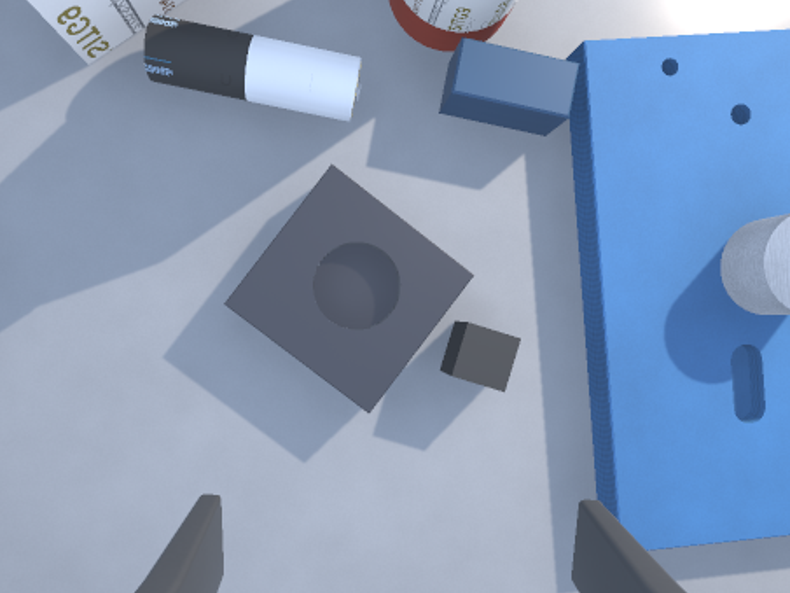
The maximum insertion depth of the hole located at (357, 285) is 0.6 cm.
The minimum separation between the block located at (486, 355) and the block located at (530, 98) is 7.4 cm.
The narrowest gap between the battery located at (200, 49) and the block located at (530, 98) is 3.0 cm.
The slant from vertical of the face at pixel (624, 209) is 90 deg.
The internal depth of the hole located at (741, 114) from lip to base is 0.7 cm.
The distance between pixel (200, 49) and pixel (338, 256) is 8.0 cm.
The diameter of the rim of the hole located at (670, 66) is 0.6 cm.
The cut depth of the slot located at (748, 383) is 0.6 cm.
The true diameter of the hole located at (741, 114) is 0.7 cm.
